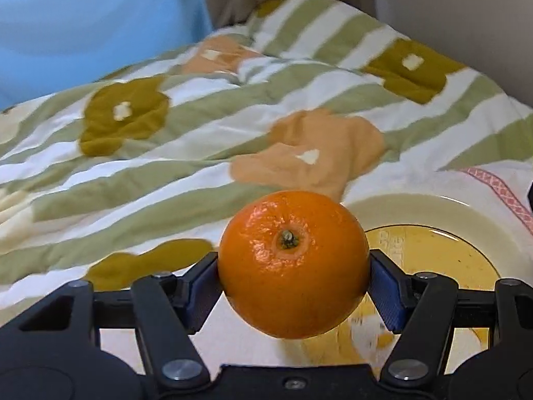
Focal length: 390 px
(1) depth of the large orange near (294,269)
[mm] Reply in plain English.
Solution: The distance from the camera to the large orange near (294,269) is 124 mm.
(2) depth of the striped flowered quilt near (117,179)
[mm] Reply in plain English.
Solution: The distance from the camera to the striped flowered quilt near (117,179) is 707 mm.
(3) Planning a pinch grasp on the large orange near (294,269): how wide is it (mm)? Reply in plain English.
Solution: The real-world width of the large orange near (294,269) is close to 54 mm.
